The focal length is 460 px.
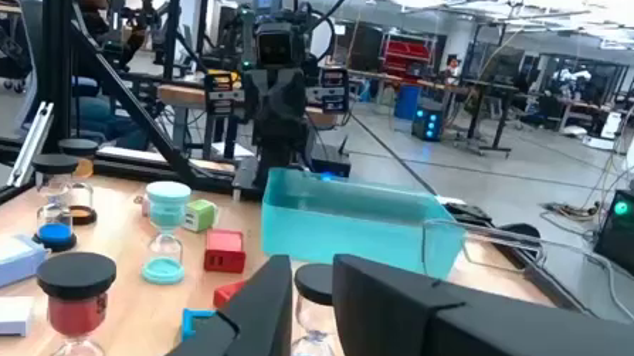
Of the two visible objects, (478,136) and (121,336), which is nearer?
(121,336)

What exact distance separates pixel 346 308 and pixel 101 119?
7.434ft

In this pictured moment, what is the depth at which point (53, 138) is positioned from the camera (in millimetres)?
714

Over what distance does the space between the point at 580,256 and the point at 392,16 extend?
2.96 metres

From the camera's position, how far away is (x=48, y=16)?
664mm

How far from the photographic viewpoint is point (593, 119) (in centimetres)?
523.6

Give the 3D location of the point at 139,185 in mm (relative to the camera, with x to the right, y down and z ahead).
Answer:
(-290, 11, 727)

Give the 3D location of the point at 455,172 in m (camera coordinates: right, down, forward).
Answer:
(1.386, -0.052, 4.806)

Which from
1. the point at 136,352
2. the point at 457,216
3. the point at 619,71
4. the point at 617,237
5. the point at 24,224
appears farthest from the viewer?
the point at 619,71

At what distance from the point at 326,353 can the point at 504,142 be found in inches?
231.78

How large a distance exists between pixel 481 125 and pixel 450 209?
5.21 meters

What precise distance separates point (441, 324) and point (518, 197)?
457.5 centimetres

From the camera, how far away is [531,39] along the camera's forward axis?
5.05m

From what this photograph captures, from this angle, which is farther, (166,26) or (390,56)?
(390,56)

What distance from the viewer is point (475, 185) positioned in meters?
4.45

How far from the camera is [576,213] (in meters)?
4.17

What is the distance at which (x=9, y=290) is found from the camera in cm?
39.2

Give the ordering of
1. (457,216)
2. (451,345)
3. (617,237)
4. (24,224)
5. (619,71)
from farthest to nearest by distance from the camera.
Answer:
(619,71) → (617,237) → (457,216) → (24,224) → (451,345)

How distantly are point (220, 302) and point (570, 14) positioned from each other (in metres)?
5.37

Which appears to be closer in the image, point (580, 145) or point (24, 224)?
point (24, 224)

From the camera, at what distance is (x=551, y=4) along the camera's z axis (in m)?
4.79

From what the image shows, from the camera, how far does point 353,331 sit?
8.6 centimetres

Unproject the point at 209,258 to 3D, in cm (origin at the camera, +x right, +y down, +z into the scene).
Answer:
(-12.0, 8.9, 49.8)
